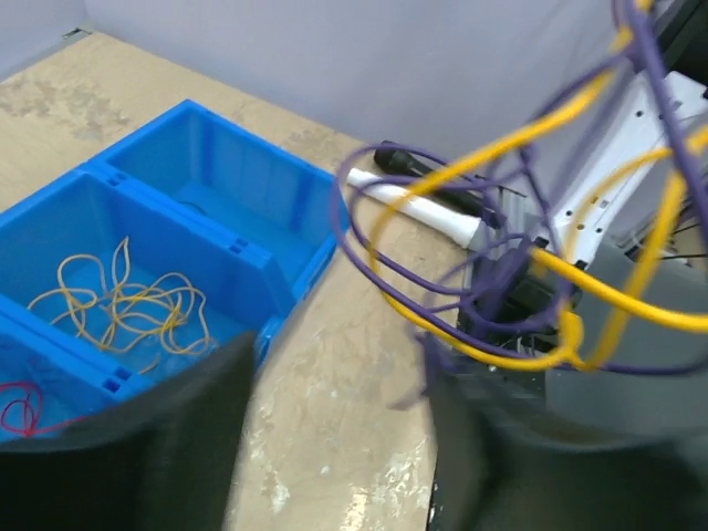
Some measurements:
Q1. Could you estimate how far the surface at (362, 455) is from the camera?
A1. Approx. 428 mm

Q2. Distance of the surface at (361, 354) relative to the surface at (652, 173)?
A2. Approx. 543 mm

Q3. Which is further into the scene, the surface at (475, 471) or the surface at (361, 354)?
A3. The surface at (361, 354)

